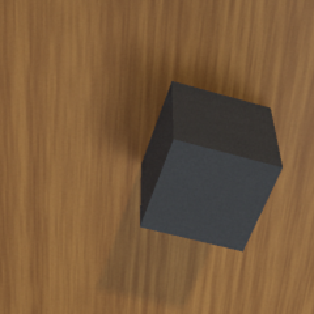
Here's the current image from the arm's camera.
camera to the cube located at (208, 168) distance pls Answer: 17.2 centimetres
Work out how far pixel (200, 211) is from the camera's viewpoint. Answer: 17.8 centimetres
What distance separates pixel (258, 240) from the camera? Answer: 21.1 centimetres
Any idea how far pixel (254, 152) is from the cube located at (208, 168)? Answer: 1.0 centimetres
